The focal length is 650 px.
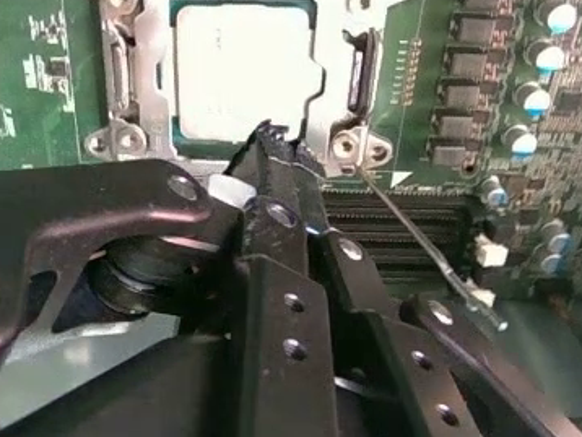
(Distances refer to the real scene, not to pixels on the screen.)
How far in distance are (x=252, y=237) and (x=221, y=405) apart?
4.3 cm

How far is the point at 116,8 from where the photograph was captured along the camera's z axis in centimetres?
18.0

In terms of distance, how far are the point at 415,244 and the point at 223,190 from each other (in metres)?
0.130

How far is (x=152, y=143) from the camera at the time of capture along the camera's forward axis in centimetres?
20.5

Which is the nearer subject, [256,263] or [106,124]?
[256,263]

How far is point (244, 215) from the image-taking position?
0.119m

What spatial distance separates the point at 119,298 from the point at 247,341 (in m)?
0.033

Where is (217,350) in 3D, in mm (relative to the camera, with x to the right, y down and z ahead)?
(-10, 17, 85)

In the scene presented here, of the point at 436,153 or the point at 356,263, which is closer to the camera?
the point at 356,263

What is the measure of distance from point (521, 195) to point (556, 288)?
0.156 feet

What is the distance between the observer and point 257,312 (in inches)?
3.37

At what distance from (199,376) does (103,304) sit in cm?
3.2

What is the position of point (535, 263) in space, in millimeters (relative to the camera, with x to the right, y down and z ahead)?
(91, 17, 250)

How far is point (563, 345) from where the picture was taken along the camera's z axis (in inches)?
9.52

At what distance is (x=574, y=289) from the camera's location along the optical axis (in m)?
0.258

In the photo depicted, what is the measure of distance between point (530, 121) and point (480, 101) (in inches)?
0.75

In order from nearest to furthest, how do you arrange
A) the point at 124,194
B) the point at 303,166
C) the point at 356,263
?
the point at 124,194 → the point at 356,263 → the point at 303,166

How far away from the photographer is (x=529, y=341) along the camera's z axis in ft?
0.796

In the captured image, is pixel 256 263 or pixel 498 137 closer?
pixel 256 263

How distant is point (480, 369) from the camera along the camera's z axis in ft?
0.354

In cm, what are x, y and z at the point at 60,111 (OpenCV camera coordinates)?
(-7.5, -3.5, 20.4)

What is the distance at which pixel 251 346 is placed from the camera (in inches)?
3.11

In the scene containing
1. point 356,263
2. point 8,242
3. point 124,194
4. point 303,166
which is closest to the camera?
point 8,242
